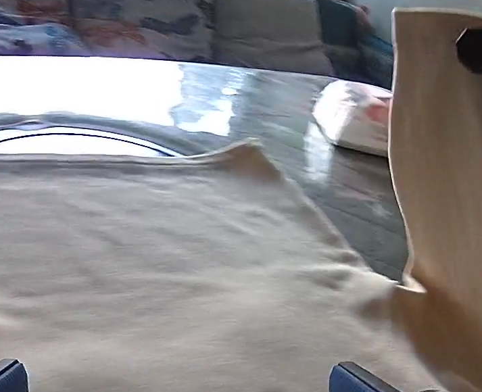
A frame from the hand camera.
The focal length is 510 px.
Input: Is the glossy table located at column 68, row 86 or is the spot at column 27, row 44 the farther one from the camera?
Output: The spot at column 27, row 44
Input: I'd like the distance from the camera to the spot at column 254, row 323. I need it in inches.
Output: 10.5 inches
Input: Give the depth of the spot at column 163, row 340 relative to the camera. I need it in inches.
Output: 9.4 inches
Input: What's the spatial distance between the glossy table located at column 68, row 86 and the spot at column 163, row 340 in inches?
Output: 14.3 inches
